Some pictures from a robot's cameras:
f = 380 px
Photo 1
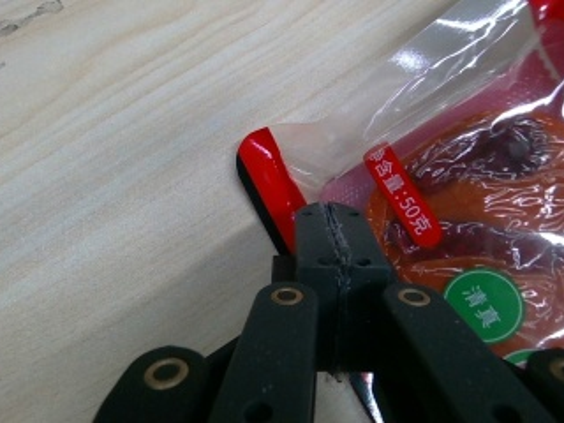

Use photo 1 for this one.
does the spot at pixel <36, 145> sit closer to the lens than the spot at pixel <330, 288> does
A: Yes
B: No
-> B
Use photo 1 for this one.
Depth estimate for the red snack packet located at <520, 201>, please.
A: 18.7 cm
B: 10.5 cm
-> B
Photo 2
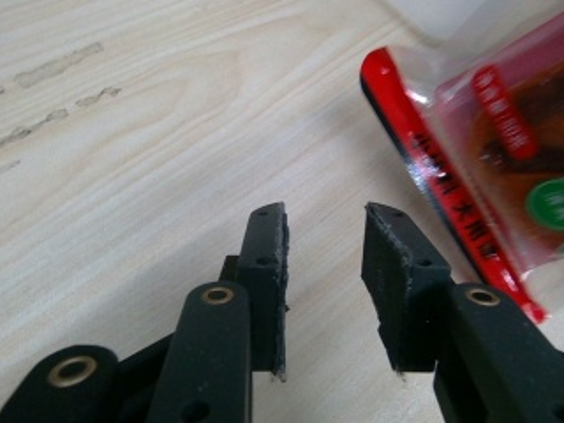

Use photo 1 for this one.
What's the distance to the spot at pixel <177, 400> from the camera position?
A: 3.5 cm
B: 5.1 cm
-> B
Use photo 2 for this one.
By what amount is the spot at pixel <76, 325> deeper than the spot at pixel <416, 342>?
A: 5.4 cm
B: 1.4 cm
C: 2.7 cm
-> A
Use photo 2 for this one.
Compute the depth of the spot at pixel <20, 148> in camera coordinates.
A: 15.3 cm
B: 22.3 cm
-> A
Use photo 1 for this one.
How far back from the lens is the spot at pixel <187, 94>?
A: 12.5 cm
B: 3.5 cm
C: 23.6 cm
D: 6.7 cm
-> A
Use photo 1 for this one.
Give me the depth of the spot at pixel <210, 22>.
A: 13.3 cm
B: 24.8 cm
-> A
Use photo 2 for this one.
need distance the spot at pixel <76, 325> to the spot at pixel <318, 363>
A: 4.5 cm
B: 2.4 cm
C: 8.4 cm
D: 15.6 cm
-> C
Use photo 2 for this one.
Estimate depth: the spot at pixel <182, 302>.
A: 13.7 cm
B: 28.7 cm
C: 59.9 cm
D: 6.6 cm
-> A
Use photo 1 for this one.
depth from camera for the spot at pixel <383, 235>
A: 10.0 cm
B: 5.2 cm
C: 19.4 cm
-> A
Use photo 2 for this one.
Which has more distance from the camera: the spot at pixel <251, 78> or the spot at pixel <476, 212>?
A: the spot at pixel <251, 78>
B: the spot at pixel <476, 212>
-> A
